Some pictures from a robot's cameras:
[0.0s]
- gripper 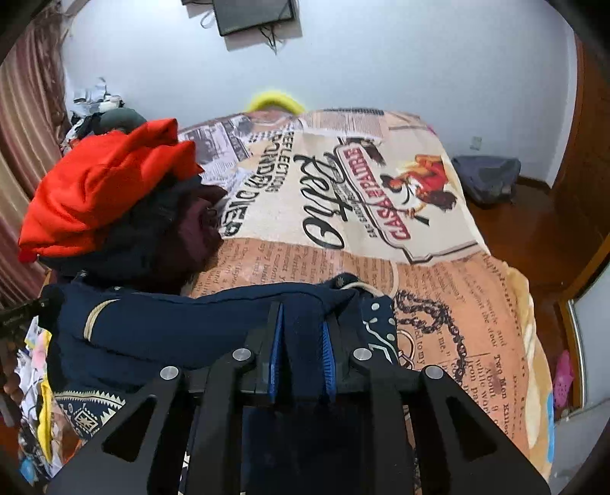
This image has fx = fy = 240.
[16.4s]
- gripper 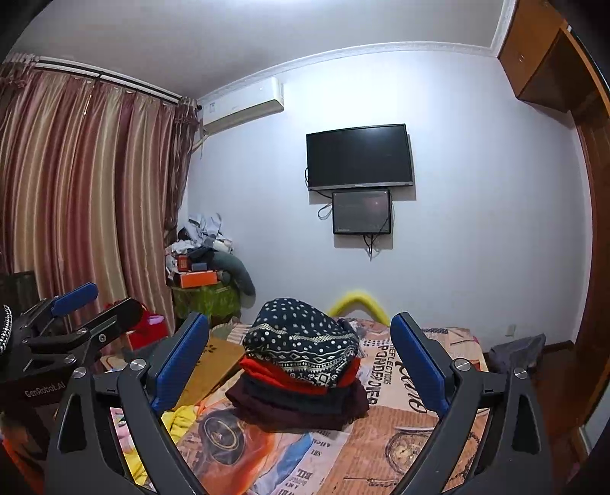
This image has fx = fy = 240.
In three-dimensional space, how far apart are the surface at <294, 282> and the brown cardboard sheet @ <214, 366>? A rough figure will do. Around 40 inches, point to point.
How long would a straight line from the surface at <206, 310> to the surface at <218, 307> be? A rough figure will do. Approximately 5 inches.
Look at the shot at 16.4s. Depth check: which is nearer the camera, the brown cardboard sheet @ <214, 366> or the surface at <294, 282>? Going with the brown cardboard sheet @ <214, 366>.
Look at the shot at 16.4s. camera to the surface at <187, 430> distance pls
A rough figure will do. 15 inches from the camera.
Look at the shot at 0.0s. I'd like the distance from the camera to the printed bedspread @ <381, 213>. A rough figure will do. Roughly 14 inches.
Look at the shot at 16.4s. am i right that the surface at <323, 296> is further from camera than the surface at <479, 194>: yes
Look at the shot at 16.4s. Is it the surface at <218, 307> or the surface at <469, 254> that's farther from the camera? The surface at <218, 307>, it's more distant.
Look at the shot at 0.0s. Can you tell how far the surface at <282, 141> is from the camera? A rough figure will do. Somewhere near 18 inches.
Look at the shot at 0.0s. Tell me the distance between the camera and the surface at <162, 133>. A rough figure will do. I'd say 10 inches.
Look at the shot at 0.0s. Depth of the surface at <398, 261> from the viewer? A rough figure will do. The surface at <398, 261> sits about 11 inches away.
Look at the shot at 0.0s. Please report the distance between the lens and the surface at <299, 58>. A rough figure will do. I'd say 34 inches.
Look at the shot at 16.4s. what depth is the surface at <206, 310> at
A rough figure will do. About 62 inches.
